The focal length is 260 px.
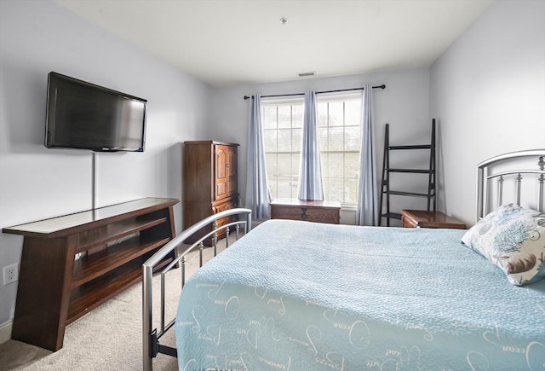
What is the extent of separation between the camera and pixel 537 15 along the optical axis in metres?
1.75

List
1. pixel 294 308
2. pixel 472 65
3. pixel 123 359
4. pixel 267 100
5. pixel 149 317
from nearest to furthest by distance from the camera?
pixel 294 308
pixel 149 317
pixel 123 359
pixel 472 65
pixel 267 100

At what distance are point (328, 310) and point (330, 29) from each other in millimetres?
2712

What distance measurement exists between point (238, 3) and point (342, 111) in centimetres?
240

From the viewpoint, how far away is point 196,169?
3807 mm

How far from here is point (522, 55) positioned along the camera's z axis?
1899 millimetres

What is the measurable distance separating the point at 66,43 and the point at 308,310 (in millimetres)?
2924

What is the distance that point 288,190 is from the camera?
450 centimetres

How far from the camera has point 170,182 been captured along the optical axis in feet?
12.2

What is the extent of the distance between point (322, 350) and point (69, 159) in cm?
257

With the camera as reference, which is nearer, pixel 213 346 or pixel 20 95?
pixel 213 346

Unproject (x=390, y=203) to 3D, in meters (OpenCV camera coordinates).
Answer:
(1.79, 0.27, 4.01)

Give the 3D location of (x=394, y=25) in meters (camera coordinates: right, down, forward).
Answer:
(1.21, -1.59, 2.62)

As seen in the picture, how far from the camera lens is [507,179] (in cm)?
209

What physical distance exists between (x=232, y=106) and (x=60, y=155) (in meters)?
2.82

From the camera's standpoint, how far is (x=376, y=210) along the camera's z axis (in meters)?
3.92

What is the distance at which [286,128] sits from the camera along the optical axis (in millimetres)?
4426

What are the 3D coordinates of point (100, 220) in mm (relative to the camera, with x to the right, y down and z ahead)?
(-1364, 278, 2098)

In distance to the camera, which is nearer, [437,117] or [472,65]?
[472,65]

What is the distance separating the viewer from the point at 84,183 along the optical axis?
8.18 feet

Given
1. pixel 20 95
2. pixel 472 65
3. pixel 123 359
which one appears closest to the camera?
pixel 123 359

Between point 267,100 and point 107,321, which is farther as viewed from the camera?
point 267,100

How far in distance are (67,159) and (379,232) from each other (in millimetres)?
2712
